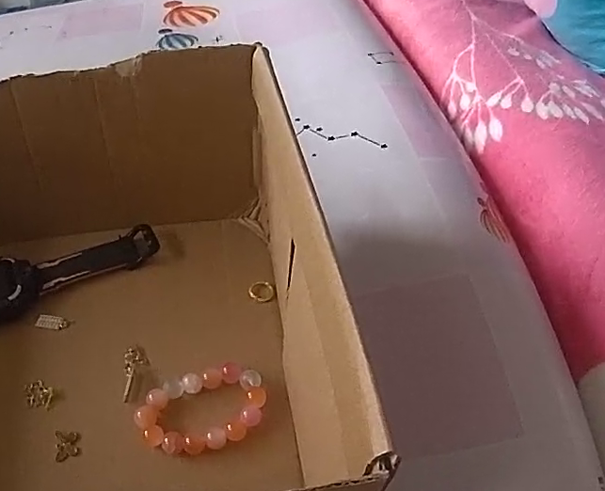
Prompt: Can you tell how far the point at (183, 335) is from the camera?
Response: 27.7 cm

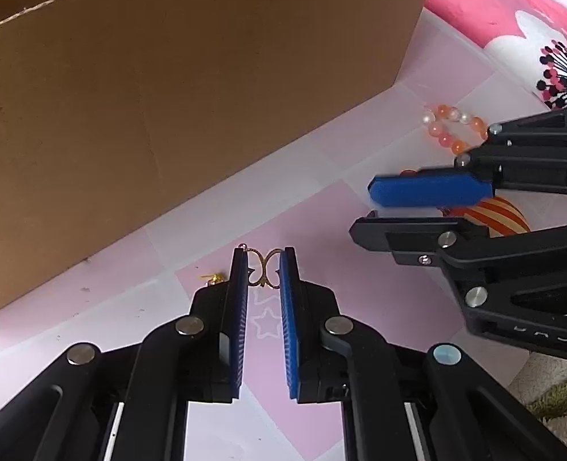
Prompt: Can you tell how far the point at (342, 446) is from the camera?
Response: 12.0 cm

